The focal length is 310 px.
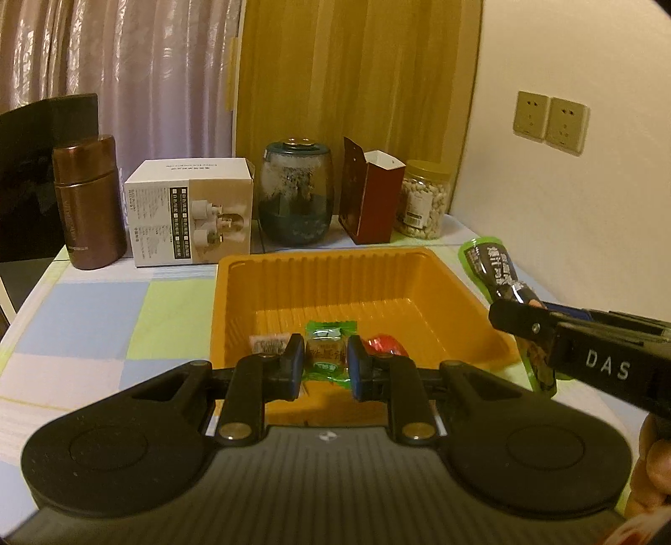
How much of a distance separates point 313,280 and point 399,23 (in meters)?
0.528

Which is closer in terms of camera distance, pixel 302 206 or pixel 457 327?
pixel 457 327

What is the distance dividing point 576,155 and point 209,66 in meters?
1.300

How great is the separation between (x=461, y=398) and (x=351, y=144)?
19.64 inches

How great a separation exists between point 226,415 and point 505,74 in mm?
726

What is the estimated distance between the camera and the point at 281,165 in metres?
0.447

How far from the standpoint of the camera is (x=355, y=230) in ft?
1.779

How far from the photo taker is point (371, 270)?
394 mm

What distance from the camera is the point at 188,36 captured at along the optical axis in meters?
0.935

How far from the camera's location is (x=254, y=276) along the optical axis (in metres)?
0.360

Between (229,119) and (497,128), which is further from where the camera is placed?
(229,119)

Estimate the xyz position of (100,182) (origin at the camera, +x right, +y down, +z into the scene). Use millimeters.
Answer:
(-330, -121, 358)

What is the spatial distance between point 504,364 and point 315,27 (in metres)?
0.583

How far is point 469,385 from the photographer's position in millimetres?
78

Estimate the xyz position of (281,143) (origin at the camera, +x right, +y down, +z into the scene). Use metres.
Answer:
(-0.075, -0.195, 0.474)

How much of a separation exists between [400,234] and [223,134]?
3.249ft

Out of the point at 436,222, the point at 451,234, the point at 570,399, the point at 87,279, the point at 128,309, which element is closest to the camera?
the point at 570,399

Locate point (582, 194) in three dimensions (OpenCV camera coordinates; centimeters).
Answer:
(42.5, -11.8, 38.5)

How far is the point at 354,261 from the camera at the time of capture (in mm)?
385

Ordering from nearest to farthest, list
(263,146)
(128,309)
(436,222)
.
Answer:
(128,309)
(263,146)
(436,222)

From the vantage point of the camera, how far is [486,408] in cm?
6.3

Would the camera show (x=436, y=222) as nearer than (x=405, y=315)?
No

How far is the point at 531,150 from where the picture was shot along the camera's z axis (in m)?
0.477
